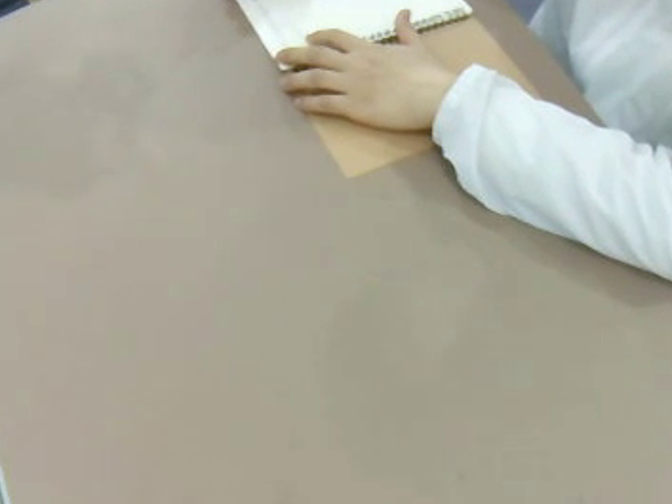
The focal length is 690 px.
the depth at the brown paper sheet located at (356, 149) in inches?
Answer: 23.0 inches.
